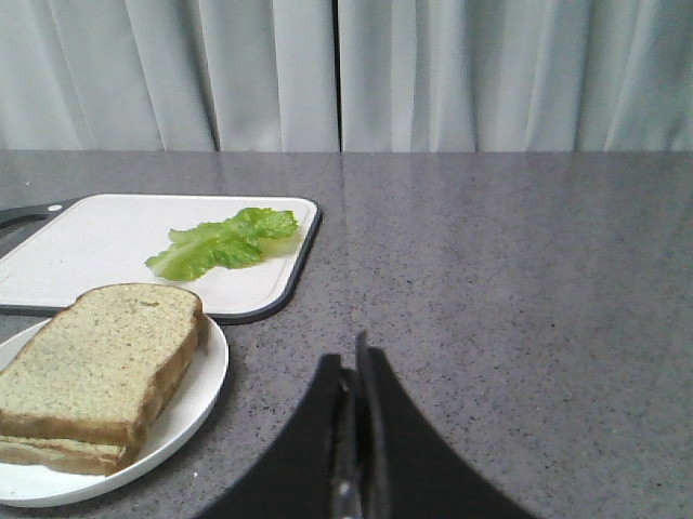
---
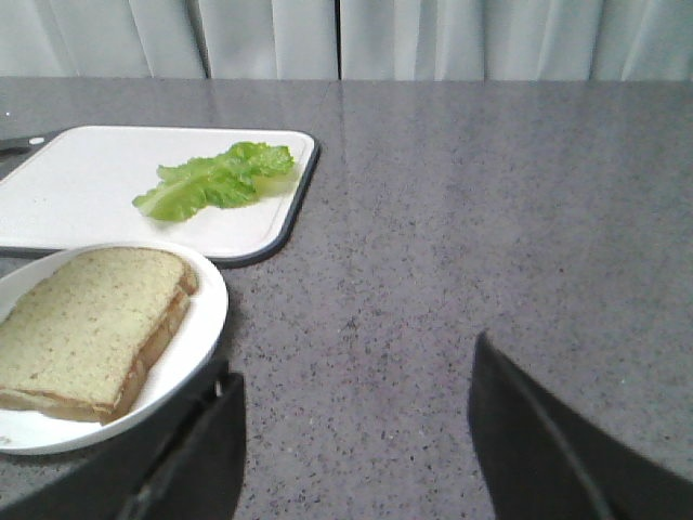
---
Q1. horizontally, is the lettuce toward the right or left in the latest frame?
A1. left

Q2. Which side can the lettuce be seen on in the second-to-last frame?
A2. left

